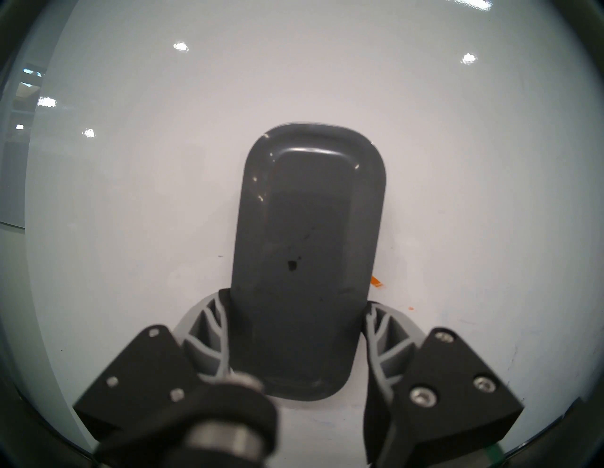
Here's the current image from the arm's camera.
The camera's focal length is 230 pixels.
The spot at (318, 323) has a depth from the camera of 3.8 inches.
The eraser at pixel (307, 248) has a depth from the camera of 3.7 inches.
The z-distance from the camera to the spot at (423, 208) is 4.0 inches.
